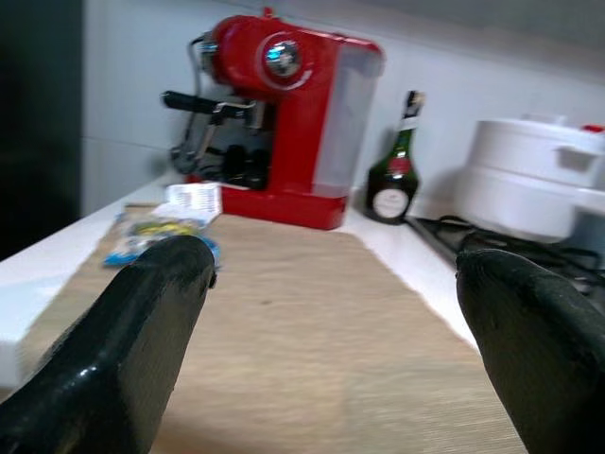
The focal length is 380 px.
Depth of pixel <193, 295> from the viewer? No need to be exact. Use a full sentence.
The distance from the camera to pixel <193, 295> comes out to 4 inches.
Checking: how far is pixel <519, 293> from my camera right now? No need to be exact. Use a full sentence.
The z-distance from the camera to pixel <519, 293> is 3 inches.
What is the depth value of pixel <267, 419>? No need to be exact. Use a full sentence.
From the look of it, pixel <267, 419> is 9 inches from the camera.
In the actual world, pixel <519, 293> is how far from pixel <402, 417>? No need to be exact. Use a full sentence.
Measured in 3D, the distance from pixel <519, 293> to pixel <402, 417> is 8 inches.
From where this photo was taken, how far away is pixel <290, 93>? No need to be exact. Use a full sentence.
Measured from the camera, pixel <290, 93> is 22 inches away.
how far away is pixel <240, 262> from the camera in this shot
No need to be exact. Use a full sentence.
From the lens, pixel <240, 262> is about 16 inches away.
